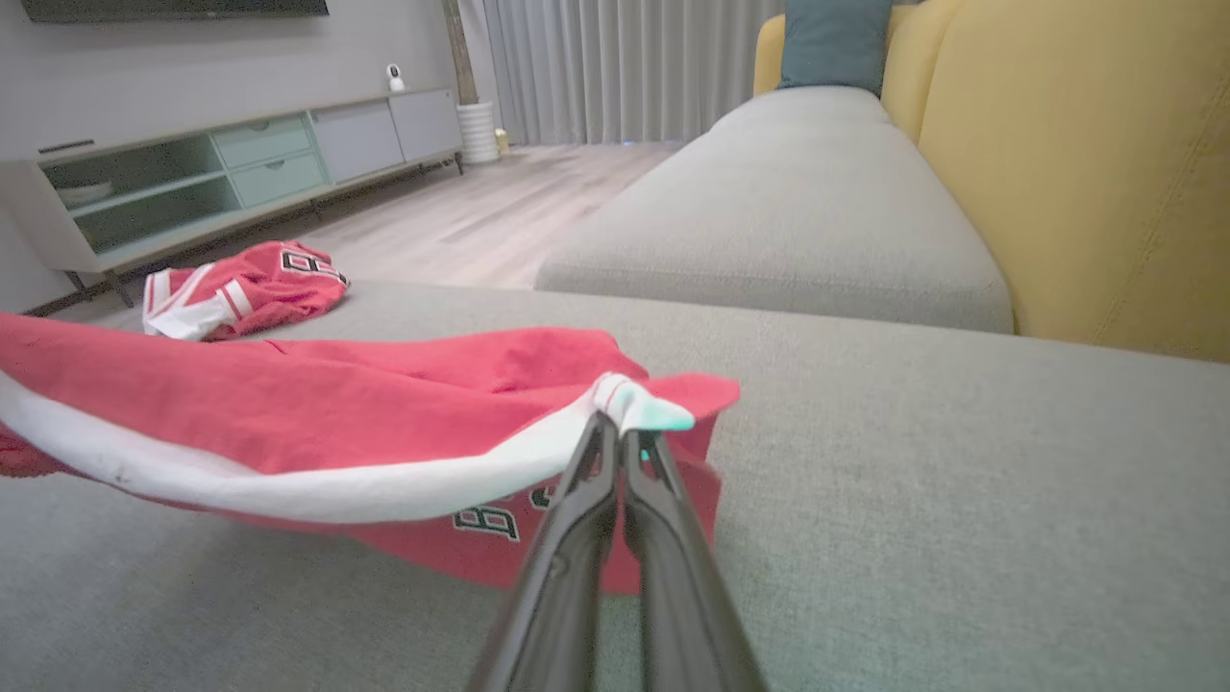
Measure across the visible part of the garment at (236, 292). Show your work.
Real size: about 18.2 cm
Endpoints: (142, 317), (334, 268)
Apparent size = sqrt((334 - 142)^2 + (317 - 268)^2) = 198 px
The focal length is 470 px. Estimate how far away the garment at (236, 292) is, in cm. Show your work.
Distance from the camera = focal length * real size / apparent size = 470 * 18.2 / 198 = 43.2 cm
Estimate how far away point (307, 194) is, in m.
2.10
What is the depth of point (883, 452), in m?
0.21
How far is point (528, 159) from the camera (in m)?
3.33
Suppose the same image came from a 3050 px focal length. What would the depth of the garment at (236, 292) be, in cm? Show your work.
Distance from the camera = focal length * real size / apparent size = 3050 * 18.2 / 198 = 280.4 cm
